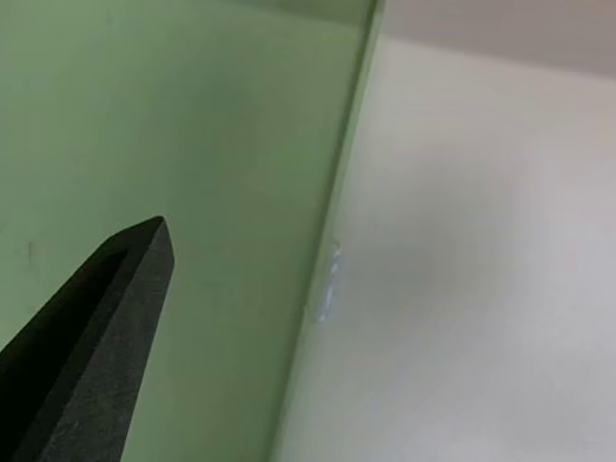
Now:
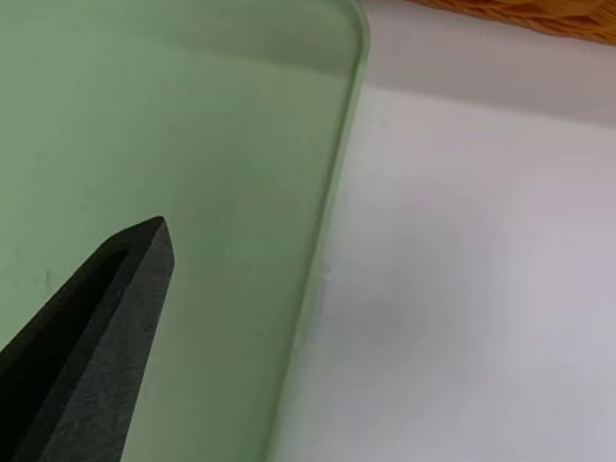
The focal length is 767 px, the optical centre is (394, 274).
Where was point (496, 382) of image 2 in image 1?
[521, 370]
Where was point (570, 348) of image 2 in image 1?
[603, 333]
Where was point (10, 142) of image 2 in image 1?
out of view
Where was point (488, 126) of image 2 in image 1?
[517, 84]
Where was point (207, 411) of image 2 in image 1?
[208, 399]
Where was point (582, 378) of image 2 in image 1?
[615, 367]
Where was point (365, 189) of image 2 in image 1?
[380, 154]
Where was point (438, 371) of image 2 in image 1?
[459, 357]
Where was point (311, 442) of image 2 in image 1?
[320, 433]
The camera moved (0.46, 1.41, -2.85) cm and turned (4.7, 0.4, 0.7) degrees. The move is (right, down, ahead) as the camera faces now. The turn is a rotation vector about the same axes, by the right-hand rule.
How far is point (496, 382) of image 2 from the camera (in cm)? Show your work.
Same point in image 1: (521, 370)
Lens distortion: small
Without the rotation = (521, 370) rotated by (-4.7, -0.4, -0.7) degrees = (519, 433)
Shift in y = 433 - 382 = 51 px
Pixels from centre = 433 - 274 = 159 px
Depth = (focal length * move down - pixels from centre * move ahead) / shift = (767 * 1.41 - 159 * (-2.85)) / 51 = (1081.47 - (-453.15)) / 51 = 1534.62 / 51 = 30.1 cm
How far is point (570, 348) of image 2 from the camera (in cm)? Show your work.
Same point in image 1: (603, 333)
Lens distortion: small
Without the rotation = (603, 333) rotated by (-4.7, -0.4, -0.7) degrees = (600, 394)
Shift in y = 394 - 348 = 46 px
Pixels from centre = 394 - 274 = 120 px
Depth = (focal length * move down - pixels from centre * move ahead) / shift = (767 * 1.41 - 120 * (-2.85)) / 46 = (1081.47 - (-342)) / 46 = 1423.47 / 46 = 30.9 cm
